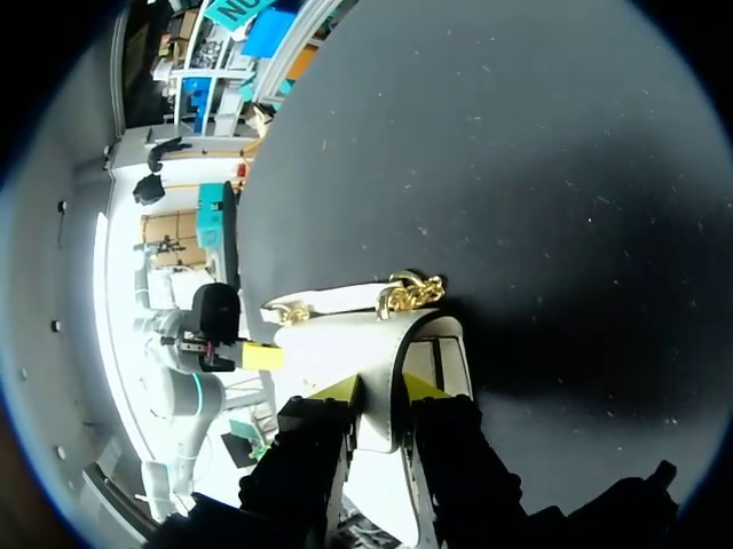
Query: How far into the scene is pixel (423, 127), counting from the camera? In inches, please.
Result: 4.6 inches
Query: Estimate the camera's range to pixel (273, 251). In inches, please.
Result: 13.3 inches
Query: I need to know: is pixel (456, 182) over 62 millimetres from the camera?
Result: yes
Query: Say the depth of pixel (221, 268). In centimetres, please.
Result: 122.6 centimetres
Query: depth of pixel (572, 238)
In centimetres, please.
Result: 7.0 centimetres
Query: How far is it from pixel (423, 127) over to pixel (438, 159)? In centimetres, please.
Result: 2.5 centimetres
